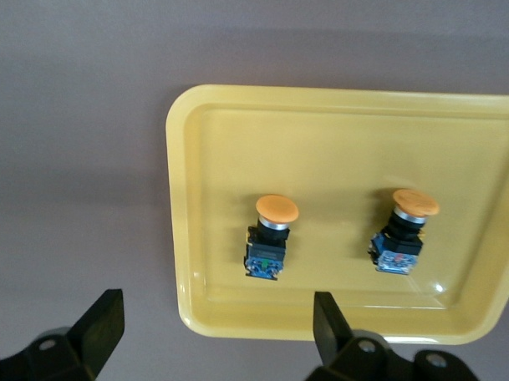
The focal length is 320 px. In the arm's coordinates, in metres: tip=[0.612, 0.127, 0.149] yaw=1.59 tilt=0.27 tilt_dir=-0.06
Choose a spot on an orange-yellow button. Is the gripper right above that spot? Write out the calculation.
Orange-yellow button: pixel (277, 209)
Spot straight below the gripper: (234, 185)
Gap right in the image ≈ 0.040 m
Gap up in the image ≈ -0.015 m
Image right, in the arm's axes = (cos(yaw), sin(yaw)) = (cos(1.59), sin(1.59)) = (-0.019, 1.000)
Image up, in the arm's axes = (-sin(yaw), cos(yaw)) = (-1.000, -0.019)
Move = gap right × image right + gap up × image up = 0.040 × (-0.019, 1.000) + (-0.015) × (-1.000, -0.019) = (0.014, 0.040) m
Goal = tip + move = (0.612, 0.127) + (0.014, 0.040) = (0.626, 0.167) m
Distance to move = √(0.014² + 0.040²) = 0.042 m
Lined up (within 0.02 m)? 0.042 ≥ 0.02, so no
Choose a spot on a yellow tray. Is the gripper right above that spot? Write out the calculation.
Yellow tray: pixel (335, 150)
Spot straight below the gripper: (234, 185)
Gap right in the image ≈ 0.092 m
Gap up in the image ≈ 0.033 m
Image right, in the arm's axes = (cos(yaw), sin(yaw)) = (cos(1.59), sin(1.59)) = (-0.019, 1.000)
Image up, in the arm's axes = (-sin(yaw), cos(yaw)) = (-1.000, -0.019)
Move = gap right × image right + gap up × image up = 0.092 × (-0.019, 1.000) + 0.033 × (-1.000, -0.019) = (-0.035, 0.091) m
Goal = tip + move = (0.612, 0.127) + (-0.035, 0.091) = (0.577, 0.218) m
Distance to move = √((-0.035)² + 0.091²) = 0.097 m
Lined up (within 0.02 m)? 0.097 ≥ 0.02, so no
